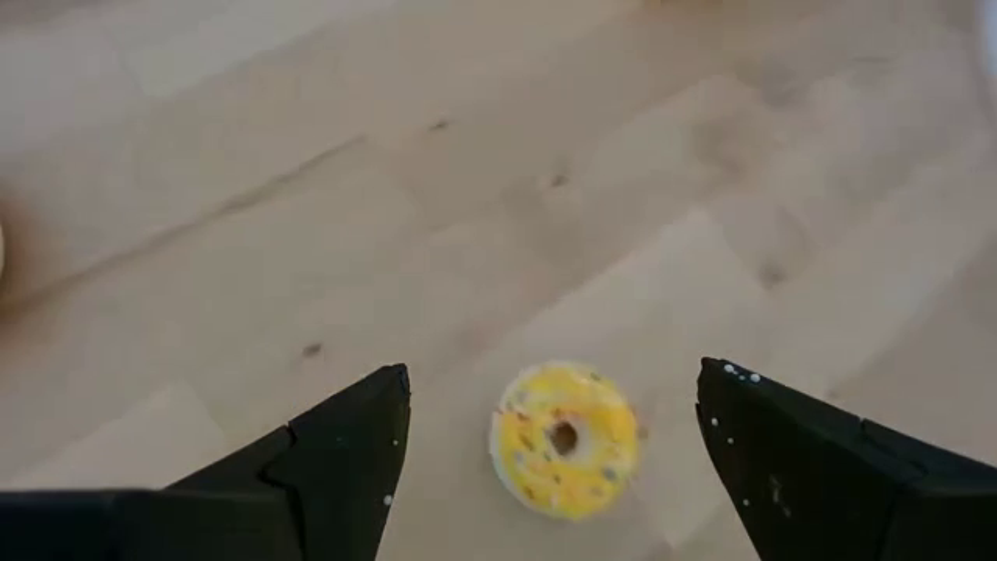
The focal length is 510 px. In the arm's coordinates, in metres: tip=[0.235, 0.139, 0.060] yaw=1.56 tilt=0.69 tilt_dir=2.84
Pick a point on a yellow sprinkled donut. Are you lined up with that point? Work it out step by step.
Yellow sprinkled donut: at (563, 419)
Where the gripper would land, going straight down: (485, 401)
Error right in the picture ≈ 0.024 m
Error up in the picture ≈ -0.007 m
Picture right, in the arm's axes = (cos(yaw), sin(yaw)) = (cos(1.56), sin(1.56)) = (0.011, 1.000)
Picture up, in the arm's axes = (-sin(yaw), cos(yaw)) = (-1.000, 0.011)
Move = error right * picture right + error up * picture up = 0.024 * (0.011, 1.000) + (-0.007) * (-1.000, 0.011) = (0.007, 0.024) m
Target = tip + move = (0.235, 0.139) + (0.007, 0.024) = (0.242, 0.163) m
Length of the move = sqrt(0.007^2 + 0.024^2) = 0.025 m
Lined up (within 0.02 m)? 0.025 >= 0.02, so no
